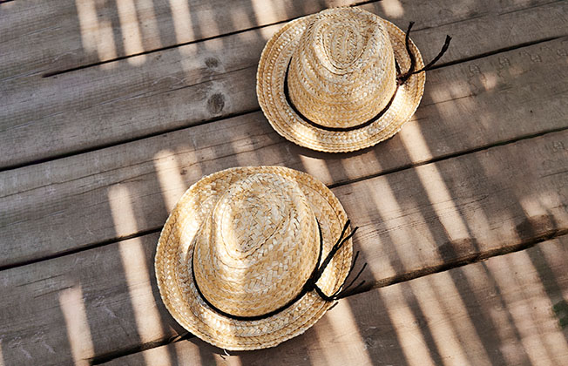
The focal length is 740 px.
- width (the hat brim located at x=183, y=252) (cm): 27.5
- the hat crown located at x=256, y=247 - width (cm): 18.7
- camera range to the hat brim located at x=183, y=252 (cm): 105.3
